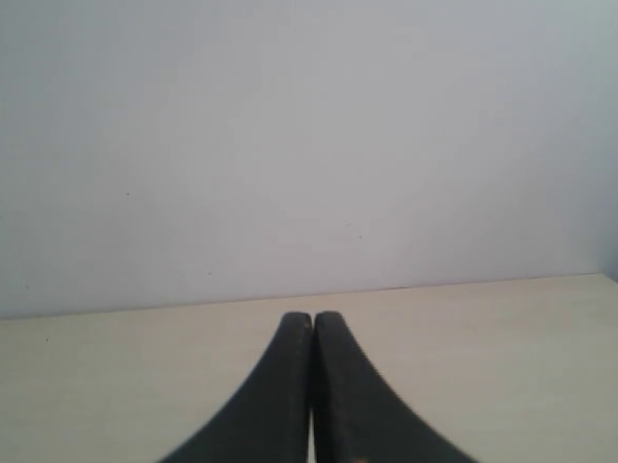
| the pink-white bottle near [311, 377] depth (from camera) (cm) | not in frame |
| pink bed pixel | not visible |
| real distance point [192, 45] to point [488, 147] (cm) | 39.2 |
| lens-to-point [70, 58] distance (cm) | 61.0 |
